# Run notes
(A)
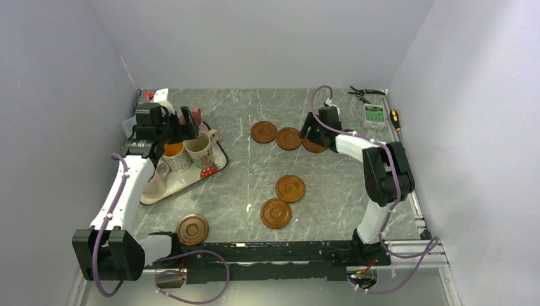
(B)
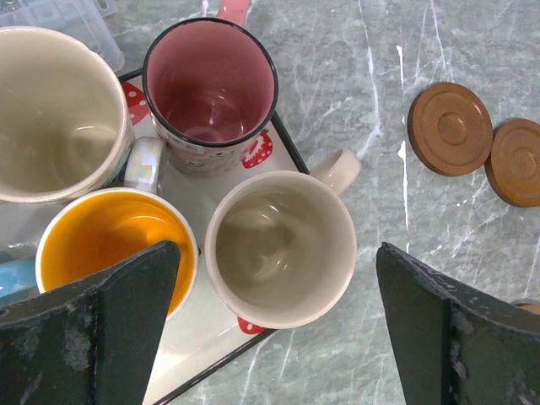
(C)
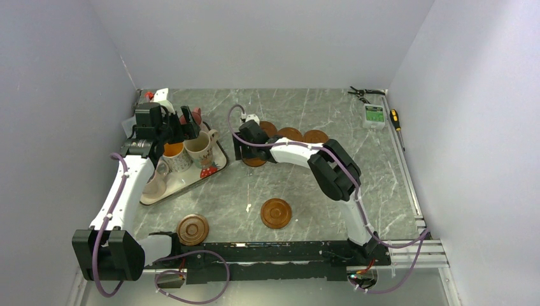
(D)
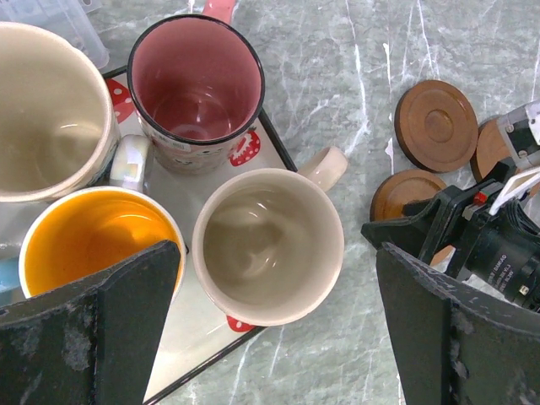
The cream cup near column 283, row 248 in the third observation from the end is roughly 9.0 cm across.
